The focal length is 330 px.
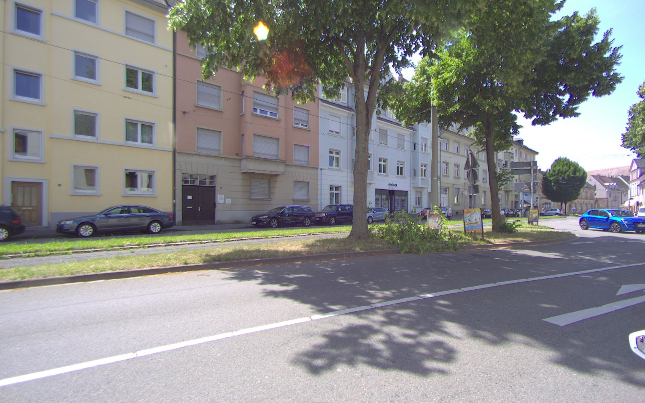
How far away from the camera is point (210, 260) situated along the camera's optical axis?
7.49m

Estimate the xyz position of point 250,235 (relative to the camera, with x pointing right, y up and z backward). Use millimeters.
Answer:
(-3273, -1341, -14588)

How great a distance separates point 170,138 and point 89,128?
4.32m

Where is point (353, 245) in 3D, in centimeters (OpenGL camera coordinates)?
(87, -122, -1012)

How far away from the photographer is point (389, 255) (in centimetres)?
935

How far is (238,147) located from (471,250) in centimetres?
1903

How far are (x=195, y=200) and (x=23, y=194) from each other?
29.1 ft

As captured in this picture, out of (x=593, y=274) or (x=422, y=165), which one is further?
(x=422, y=165)

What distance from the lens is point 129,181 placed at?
78.4 ft

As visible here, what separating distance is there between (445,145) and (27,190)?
46.6 m

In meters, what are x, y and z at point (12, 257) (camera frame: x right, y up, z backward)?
(-8.58, -1.41, -9.10)

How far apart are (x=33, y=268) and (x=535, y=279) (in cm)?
1030

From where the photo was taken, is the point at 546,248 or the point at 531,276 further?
the point at 546,248

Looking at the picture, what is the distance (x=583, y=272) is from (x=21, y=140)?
2894 centimetres

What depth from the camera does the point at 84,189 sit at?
60.9 ft

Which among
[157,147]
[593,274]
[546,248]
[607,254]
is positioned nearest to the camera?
[593,274]

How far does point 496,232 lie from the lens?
15.3m

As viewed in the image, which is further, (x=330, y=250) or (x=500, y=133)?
(x=500, y=133)

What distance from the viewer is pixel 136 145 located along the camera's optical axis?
20148mm

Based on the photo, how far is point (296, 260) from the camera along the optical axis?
848 cm

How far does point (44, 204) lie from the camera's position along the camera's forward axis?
17.3 m

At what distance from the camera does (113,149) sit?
19342mm

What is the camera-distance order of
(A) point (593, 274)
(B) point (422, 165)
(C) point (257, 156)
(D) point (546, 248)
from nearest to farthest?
(A) point (593, 274)
(D) point (546, 248)
(C) point (257, 156)
(B) point (422, 165)
